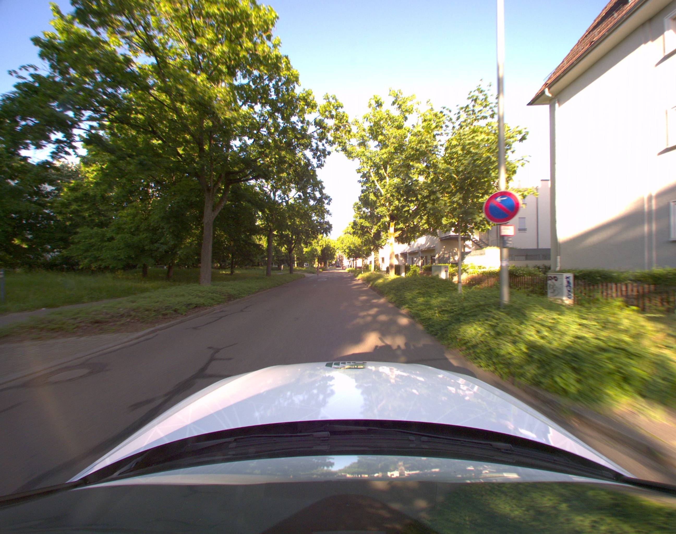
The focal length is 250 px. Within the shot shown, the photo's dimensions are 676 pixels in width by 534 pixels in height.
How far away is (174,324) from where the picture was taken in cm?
714

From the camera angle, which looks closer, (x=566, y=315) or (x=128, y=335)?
(x=566, y=315)

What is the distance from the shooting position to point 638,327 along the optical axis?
335 centimetres

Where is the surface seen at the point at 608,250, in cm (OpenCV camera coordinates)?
(1090, -59, 1036)

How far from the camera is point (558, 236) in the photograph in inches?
499

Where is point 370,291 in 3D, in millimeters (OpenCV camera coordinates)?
(1590, 1507, 14611)

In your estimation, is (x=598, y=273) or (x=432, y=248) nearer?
(x=598, y=273)

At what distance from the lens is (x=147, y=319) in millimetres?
6902

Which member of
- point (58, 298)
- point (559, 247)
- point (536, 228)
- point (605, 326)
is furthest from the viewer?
point (536, 228)

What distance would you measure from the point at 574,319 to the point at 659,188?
9.35m

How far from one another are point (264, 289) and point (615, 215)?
17.5 metres

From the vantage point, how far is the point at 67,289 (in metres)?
10.9

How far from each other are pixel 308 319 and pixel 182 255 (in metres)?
13.0

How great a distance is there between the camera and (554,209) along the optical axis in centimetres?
1310

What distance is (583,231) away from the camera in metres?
11.5

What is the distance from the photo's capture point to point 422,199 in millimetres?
8400

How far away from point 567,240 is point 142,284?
22.7 meters

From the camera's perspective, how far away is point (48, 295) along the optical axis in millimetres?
9760

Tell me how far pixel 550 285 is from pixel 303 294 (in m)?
10.4

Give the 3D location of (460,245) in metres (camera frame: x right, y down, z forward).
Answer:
(3.88, -0.65, 8.32)

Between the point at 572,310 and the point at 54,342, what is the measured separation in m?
9.85

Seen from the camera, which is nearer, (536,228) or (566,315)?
(566,315)

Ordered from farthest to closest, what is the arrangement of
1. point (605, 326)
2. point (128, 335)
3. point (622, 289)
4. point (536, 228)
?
point (536, 228) > point (622, 289) > point (128, 335) > point (605, 326)
